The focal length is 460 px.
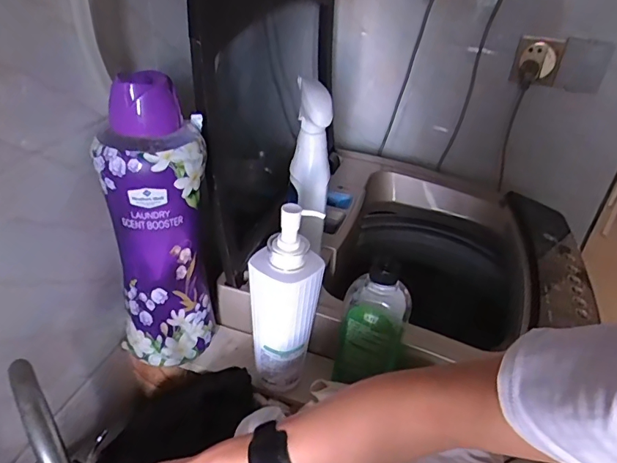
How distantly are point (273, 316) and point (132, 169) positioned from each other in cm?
21.2

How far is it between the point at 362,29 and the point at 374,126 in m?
0.308

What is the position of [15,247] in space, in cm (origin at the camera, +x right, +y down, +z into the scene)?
(-26.9, 1.5, 42.6)

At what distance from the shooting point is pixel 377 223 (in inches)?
41.72

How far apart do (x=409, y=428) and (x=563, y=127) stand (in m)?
1.092

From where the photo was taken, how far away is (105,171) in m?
0.445

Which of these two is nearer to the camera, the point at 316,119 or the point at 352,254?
the point at 316,119

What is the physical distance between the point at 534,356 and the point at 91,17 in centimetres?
46.2

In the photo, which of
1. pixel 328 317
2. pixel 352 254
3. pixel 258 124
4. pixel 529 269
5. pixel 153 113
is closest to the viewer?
pixel 153 113

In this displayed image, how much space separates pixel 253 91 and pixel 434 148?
1.631 feet

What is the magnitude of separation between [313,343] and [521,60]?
79.1cm

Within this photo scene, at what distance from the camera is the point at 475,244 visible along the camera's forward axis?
1.020 meters

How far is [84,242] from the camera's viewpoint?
1.704 feet

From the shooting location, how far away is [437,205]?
3.368 feet

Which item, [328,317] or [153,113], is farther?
[328,317]

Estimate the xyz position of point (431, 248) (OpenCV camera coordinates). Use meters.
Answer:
(0.282, 0.039, 1.060)

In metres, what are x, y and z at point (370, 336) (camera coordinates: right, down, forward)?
(0.068, 0.116, 0.514)

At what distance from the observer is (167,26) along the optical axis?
1.863 feet

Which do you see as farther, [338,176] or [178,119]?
[338,176]

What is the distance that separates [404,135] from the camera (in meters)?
1.227

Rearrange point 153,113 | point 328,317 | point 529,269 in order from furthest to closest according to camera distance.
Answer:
point 529,269, point 328,317, point 153,113

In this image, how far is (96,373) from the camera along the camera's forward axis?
0.600 m

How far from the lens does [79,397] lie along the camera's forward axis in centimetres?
57.0
